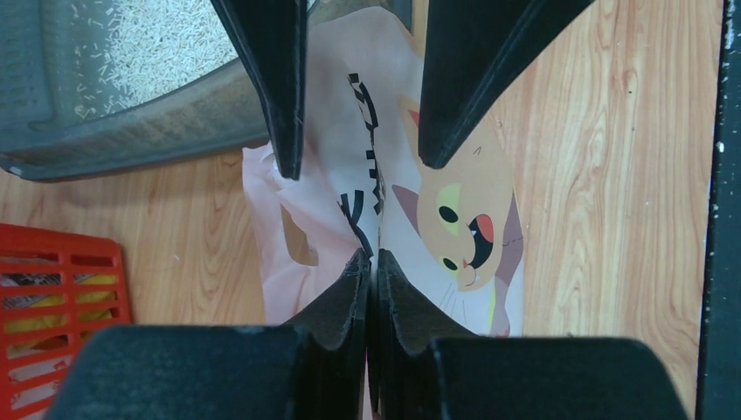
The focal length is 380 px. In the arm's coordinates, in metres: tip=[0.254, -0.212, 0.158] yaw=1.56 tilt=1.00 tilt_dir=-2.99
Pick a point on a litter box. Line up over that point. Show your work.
Litter box: at (122, 131)
Going straight down, the gripper lands at: (419, 254)
Gap right in the picture ≈ -0.187 m
Gap up in the picture ≈ 0.079 m
Picture right, in the arm's axes = (cos(yaw), sin(yaw)) = (cos(1.56), sin(1.56)) = (0.011, 1.000)
Picture up, in the arm's axes = (-sin(yaw), cos(yaw)) = (-1.000, 0.011)
Move = gap right × picture right + gap up × picture up = -0.187 × (0.011, 1.000) + 0.079 × (-1.000, 0.011) = (-0.081, -0.186) m
Goal = tip + move = (0.254, -0.212) + (-0.081, -0.186) = (0.173, -0.398) m
Distance to move = √((-0.081)² + (-0.186)²) = 0.203 m
Lined up before the move (within 0.02 m)? 0.203 ≥ 0.02, so no
